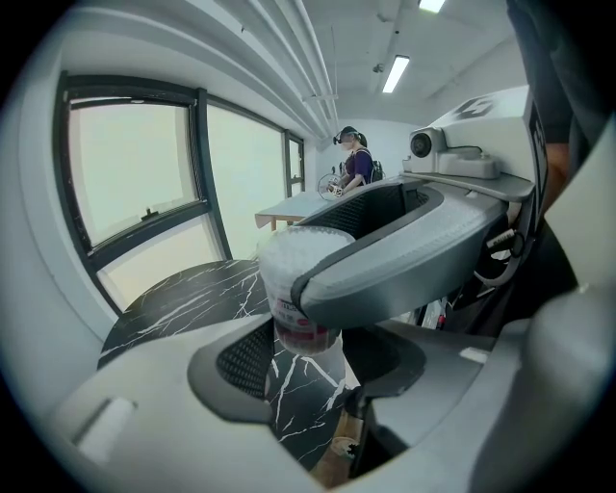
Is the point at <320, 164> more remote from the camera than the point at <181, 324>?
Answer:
yes
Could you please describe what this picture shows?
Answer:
A gripper holds a translucent whitish container above a black marble-patterned table in a white room with windows, while a person wearing headgear stands by another table in the background.
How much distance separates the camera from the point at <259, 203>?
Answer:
Relative to the camera, the point at <259, 203> sits at a depth of 1792 millimeters.
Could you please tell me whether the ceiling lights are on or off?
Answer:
They are on
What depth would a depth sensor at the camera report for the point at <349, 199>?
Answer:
The estimated depth of the point at <349, 199> from the camera is 119 millimeters.
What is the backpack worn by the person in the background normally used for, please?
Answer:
Carrying belongings
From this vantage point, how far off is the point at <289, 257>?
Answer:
Measured from the camera, the point at <289, 257> is 55 millimeters away.
